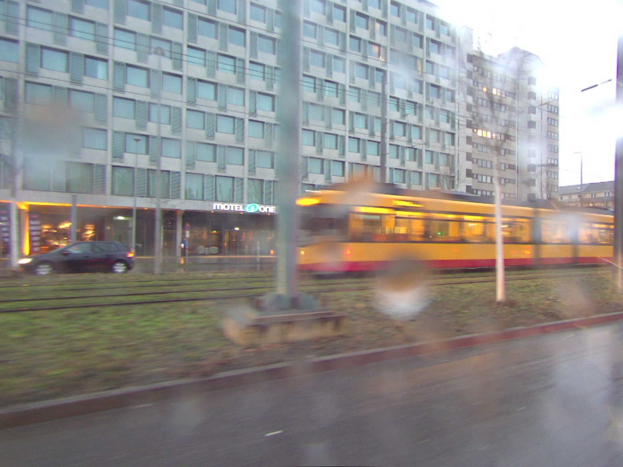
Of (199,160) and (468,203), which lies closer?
(468,203)

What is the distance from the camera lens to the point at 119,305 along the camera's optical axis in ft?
24.9

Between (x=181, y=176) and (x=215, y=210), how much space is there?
4926mm

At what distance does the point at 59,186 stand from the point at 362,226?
92.9ft

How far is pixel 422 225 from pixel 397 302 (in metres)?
7.01

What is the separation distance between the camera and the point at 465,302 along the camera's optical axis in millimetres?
7957

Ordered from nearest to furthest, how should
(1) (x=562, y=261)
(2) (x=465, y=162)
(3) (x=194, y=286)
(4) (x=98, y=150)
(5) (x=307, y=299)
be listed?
(5) (x=307, y=299) → (3) (x=194, y=286) → (1) (x=562, y=261) → (4) (x=98, y=150) → (2) (x=465, y=162)

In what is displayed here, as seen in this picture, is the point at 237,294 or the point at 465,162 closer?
the point at 237,294

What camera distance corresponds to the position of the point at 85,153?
3245 centimetres

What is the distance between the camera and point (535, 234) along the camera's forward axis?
60.4 feet

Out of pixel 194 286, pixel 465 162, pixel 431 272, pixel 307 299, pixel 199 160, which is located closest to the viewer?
pixel 307 299

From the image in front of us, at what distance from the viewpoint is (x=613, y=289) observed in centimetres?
983

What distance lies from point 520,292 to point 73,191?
33186 mm

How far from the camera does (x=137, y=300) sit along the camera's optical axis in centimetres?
811

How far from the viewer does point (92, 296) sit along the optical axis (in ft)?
28.0

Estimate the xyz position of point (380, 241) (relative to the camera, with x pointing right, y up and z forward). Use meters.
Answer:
(2.59, -0.27, 14.05)

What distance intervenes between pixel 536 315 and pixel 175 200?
33.1 meters

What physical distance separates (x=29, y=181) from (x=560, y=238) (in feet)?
120

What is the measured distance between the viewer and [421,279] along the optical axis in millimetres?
12400

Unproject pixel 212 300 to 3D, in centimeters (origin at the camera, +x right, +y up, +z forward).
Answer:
(-205, -133, 812)

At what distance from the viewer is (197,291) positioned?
9.25 m

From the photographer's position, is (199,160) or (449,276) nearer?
(449,276)

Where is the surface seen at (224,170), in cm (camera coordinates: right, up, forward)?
(-822, 581, 3740)
